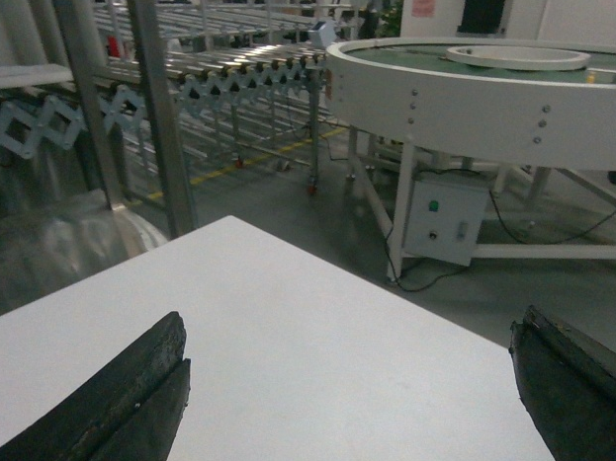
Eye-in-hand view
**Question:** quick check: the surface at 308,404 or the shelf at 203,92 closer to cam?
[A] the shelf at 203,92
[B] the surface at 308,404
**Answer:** [B] the surface at 308,404

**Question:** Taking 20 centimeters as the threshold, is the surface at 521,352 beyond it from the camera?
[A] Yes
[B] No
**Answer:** [B] No

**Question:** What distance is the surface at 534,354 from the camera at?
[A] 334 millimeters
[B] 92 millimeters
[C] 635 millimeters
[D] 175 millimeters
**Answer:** [B] 92 millimeters

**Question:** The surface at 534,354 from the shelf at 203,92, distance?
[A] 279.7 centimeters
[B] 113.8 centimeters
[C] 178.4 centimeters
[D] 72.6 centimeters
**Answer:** [C] 178.4 centimeters

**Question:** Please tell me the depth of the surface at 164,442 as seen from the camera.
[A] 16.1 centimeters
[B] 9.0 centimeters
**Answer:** [B] 9.0 centimeters

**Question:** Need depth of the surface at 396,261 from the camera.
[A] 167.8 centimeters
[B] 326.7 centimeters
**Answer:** [A] 167.8 centimeters

